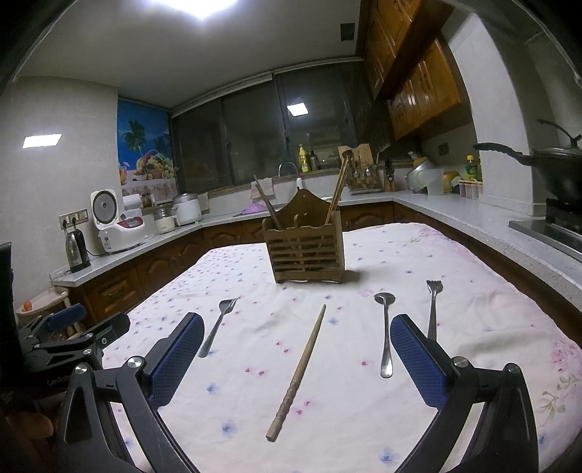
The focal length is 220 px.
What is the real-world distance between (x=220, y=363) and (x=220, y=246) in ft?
4.971

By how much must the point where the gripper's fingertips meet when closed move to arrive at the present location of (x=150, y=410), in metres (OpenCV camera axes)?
(-0.043, 0.010, -0.088)

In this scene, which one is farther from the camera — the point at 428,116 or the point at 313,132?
the point at 313,132

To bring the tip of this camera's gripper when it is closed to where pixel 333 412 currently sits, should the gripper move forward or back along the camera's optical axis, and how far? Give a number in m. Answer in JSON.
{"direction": "forward", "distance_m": 0.034}

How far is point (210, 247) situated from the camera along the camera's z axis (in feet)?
5.540

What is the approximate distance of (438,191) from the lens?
42.92 inches

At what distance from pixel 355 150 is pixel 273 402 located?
1.834 meters

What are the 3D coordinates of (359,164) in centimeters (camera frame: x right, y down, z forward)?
(51.1, -68.7, 166.3)

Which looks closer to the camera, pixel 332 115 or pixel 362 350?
pixel 362 350

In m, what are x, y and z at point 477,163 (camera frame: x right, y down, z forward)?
(1.028, -0.489, 0.887)

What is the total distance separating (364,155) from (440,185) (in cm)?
76.2

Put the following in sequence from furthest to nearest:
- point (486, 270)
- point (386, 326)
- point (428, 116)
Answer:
point (428, 116), point (486, 270), point (386, 326)

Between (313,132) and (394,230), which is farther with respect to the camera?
(313,132)

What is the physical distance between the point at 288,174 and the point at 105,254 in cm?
171.7

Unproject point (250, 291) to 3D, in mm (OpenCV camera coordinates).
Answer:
(-92, 85, 448)

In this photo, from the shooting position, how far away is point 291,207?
0.477 meters

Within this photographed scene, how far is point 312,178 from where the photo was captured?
1.911 m

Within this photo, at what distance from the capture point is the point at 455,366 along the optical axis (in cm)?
5.9

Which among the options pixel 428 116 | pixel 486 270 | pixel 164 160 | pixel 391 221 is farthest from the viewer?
pixel 164 160

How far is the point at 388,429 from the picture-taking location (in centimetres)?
13.0

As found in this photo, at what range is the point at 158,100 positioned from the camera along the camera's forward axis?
67.44 inches

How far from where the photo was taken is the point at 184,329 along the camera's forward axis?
0.088m

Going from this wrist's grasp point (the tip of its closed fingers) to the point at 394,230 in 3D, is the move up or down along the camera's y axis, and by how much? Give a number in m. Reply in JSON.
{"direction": "up", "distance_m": 0.099}

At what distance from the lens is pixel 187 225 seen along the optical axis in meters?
1.763

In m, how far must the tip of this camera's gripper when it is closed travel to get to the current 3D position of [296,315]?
0.220

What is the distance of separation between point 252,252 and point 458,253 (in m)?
0.613

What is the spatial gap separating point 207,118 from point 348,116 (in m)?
1.545
